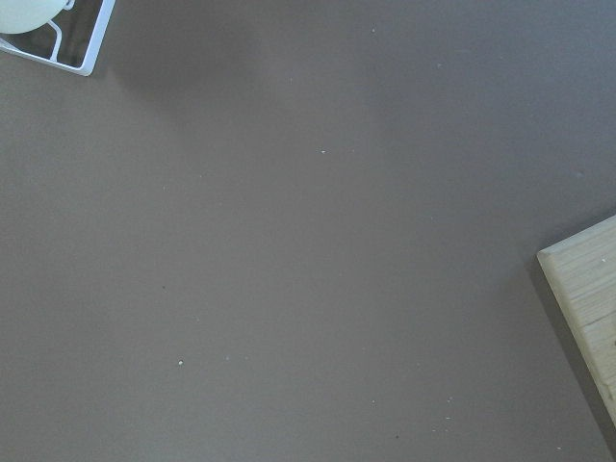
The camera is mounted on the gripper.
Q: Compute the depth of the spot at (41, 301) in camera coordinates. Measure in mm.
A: 363 millimetres
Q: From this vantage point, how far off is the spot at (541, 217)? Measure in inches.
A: 14.3 inches
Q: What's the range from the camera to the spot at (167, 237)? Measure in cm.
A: 36.3 centimetres
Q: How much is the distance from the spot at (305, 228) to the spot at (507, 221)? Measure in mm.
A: 164 millimetres
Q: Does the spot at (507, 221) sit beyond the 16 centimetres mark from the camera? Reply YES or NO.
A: YES
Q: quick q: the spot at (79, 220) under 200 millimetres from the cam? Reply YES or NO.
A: NO
